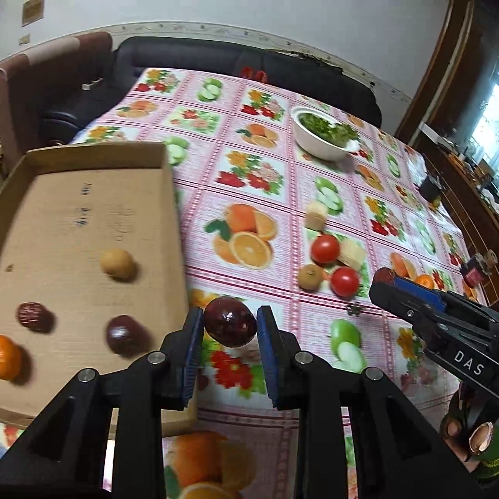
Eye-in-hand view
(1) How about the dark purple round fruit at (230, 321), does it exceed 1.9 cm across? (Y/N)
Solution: Y
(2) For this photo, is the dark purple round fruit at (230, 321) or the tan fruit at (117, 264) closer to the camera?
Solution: dark purple round fruit
